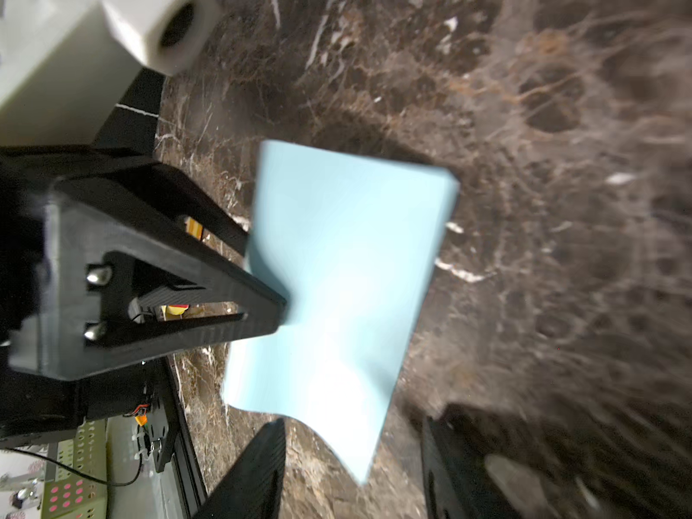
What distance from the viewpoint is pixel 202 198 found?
0.443 feet

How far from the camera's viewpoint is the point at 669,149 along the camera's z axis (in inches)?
2.56

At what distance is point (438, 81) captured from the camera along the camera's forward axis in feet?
0.35

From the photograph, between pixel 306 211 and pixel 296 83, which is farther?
pixel 296 83

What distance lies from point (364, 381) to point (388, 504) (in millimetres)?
43

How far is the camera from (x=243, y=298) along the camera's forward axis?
4.43 inches

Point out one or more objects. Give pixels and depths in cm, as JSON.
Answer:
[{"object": "paper", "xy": [342, 252], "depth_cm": 12.1}]

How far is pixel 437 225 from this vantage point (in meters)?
0.10

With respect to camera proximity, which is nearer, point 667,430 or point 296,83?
point 667,430

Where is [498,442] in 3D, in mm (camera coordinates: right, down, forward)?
(45, 51, 85)

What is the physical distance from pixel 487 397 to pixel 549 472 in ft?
0.07

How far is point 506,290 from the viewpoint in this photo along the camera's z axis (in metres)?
0.09

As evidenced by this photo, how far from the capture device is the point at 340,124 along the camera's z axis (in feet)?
0.48

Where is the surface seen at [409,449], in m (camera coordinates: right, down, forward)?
(0.024, 0.066, 0.106)

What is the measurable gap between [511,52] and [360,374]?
0.12m

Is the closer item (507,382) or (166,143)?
(507,382)

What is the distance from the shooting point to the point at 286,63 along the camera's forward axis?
0.19m
